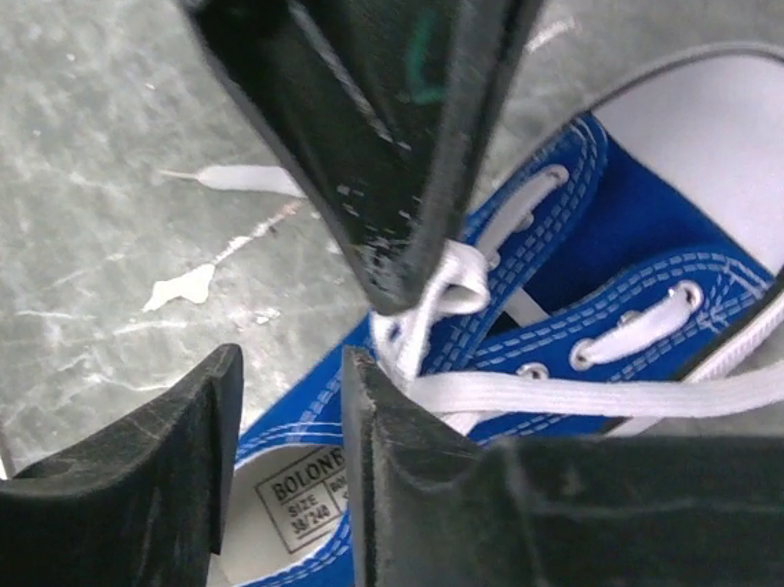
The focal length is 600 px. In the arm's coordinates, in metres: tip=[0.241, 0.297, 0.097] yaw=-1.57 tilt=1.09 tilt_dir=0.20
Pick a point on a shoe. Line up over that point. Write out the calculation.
Shoe: pixel (668, 233)
Going straight down, the gripper lands at: (385, 374)
Error right in the picture ~ 0.094 m
Error up in the picture ~ 0.036 m
Picture right, in the arm's axes = (cos(yaw), sin(yaw)) = (cos(-1.57), sin(-1.57)) = (0.001, -1.000)
Picture up, in the arm's axes = (-sin(yaw), cos(yaw)) = (1.000, 0.001)
Move = error right * picture right + error up * picture up = 0.094 * (0.001, -1.000) + 0.036 * (1.000, 0.001) = (0.036, -0.094) m
New position = tip + move = (0.241, 0.297) + (0.036, -0.094) = (0.277, 0.203) m
Length of the move = sqrt(0.036**2 + (-0.094)**2) = 0.101 m
Lined up already (within 0.02 m)? 0.101 >= 0.02, so no
